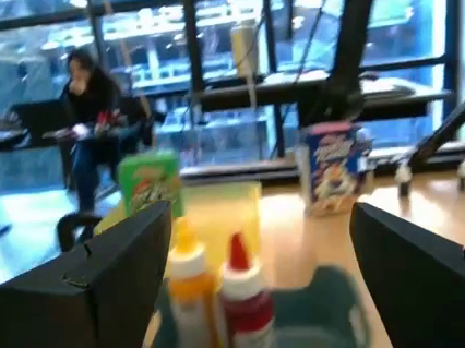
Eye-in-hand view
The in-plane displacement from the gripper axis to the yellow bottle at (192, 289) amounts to 3.5 cm to the left and 11.9 cm down.
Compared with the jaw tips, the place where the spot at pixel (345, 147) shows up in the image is higher.
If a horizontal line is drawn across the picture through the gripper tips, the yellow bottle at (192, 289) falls below it.
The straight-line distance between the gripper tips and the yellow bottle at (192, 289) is 16.3 cm.
